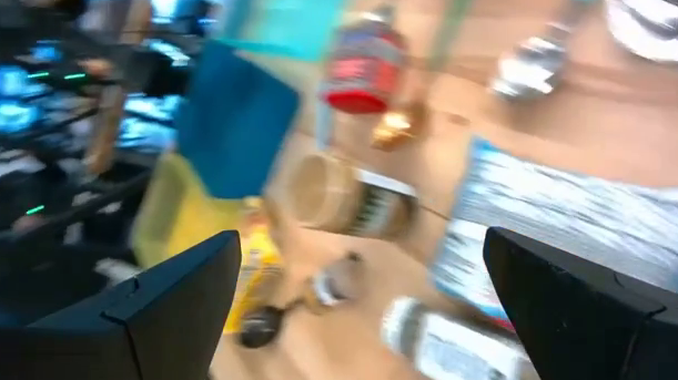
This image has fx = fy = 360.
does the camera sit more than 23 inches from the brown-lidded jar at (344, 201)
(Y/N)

N

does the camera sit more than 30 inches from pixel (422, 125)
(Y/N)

N

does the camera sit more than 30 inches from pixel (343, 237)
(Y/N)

N

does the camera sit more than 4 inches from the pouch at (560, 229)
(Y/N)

Y

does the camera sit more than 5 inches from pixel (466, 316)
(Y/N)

Y

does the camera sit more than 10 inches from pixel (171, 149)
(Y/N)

Y

